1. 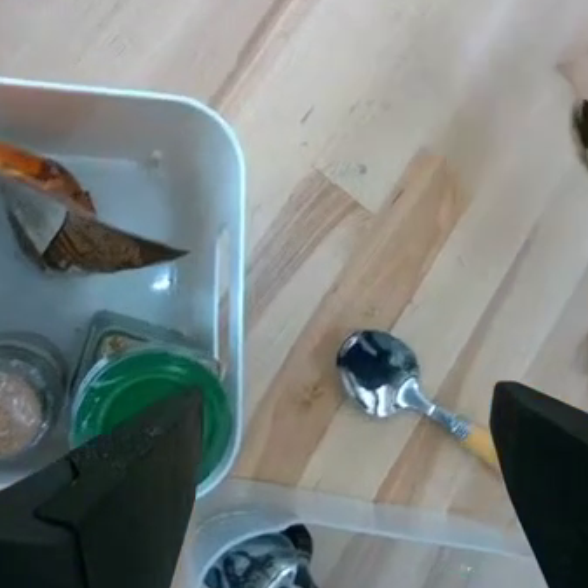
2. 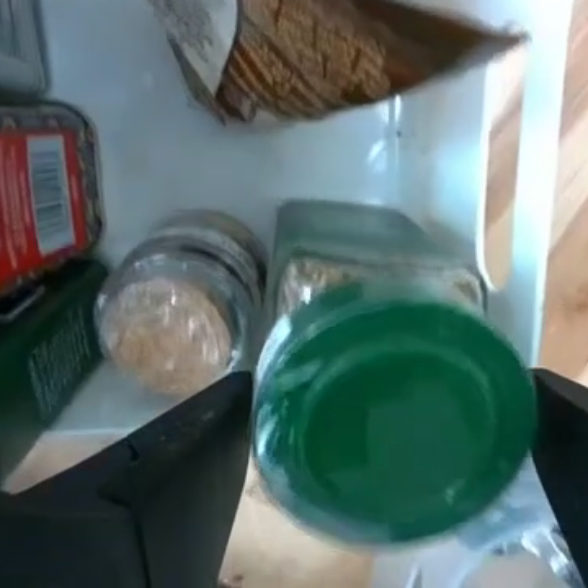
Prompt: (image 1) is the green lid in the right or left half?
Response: Left

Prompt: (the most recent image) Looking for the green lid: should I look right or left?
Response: Right

